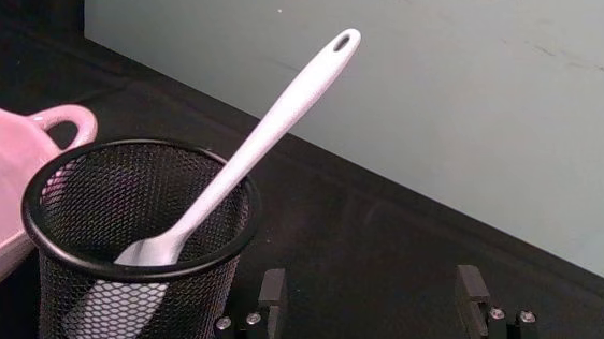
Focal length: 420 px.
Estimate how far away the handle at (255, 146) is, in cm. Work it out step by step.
Physical span ~ 12.9 cm
Opposite edges: (177, 236), (357, 31)
Apparent span = sqrt((357 - 177)**2 + (236 - 31)**2) = 273 px
Distance = focal length * physical span / apparent span = 420 * 12.9 / 273 = 19.8 cm
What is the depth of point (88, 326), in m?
0.161
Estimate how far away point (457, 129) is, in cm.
71.3
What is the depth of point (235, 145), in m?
0.400
